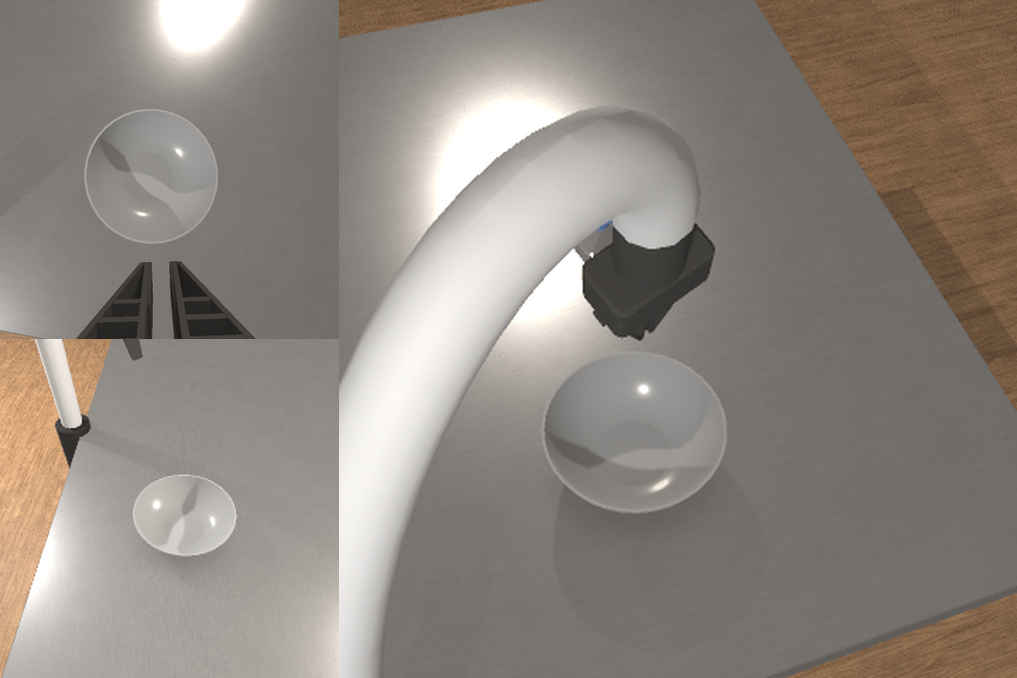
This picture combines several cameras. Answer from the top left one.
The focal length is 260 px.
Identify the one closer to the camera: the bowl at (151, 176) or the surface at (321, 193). the bowl at (151, 176)
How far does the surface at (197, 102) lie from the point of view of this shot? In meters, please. 0.465 m
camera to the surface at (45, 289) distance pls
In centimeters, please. 38.1 cm
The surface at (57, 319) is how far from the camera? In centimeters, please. 38.1 cm
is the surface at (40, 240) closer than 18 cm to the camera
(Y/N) N
